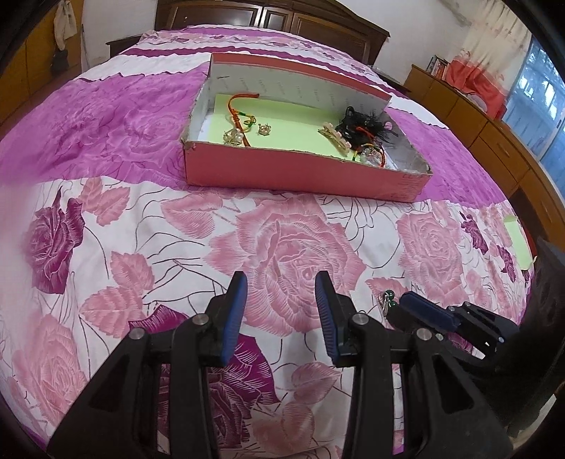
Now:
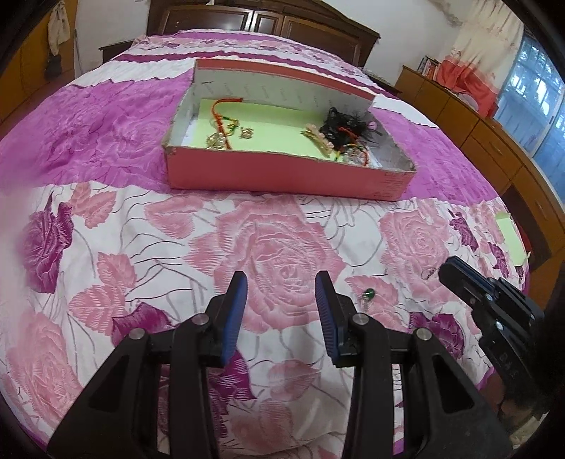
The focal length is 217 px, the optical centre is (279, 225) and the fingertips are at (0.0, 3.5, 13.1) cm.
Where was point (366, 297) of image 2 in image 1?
[388, 299]
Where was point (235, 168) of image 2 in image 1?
[255, 166]
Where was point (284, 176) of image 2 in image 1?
[306, 175]
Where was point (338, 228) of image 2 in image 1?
[358, 229]
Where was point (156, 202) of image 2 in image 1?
[174, 199]
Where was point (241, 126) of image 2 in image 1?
[258, 122]
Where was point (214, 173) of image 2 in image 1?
[235, 170]
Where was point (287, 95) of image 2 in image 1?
[304, 92]
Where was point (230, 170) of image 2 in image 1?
[250, 167]
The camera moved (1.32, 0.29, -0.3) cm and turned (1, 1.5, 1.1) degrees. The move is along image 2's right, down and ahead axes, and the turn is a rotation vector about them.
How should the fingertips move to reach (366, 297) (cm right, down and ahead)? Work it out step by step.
Same point in image 1: (388, 299)
Lens distortion: too large to triangulate
Depth ~ 15.7 cm
Right of the camera ~ 7.0 cm
Down from the camera ~ 5.8 cm
From the fingertips = (right, down, depth) - fingertips = (7.0, 5.8, 15.7) - (0.0, 3.5, 13.1) = (7.0, 2.3, 2.6) cm
If I closed now, would that point be between the fingertips? no
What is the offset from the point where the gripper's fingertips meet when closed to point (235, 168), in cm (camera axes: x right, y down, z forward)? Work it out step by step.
Same point in image 1: (255, 166)
Lens distortion: too large to triangulate
Depth ~ 16.9 cm
Right of the camera ~ -3.5 cm
Down from the camera ~ -4.6 cm
From the fingertips = (right, down, depth) - fingertips = (-3.5, -4.6, 16.9) - (0.0, 3.5, 13.1) = (-3.5, -8.1, 3.8) cm
If I closed now, would that point be between the fingertips? no
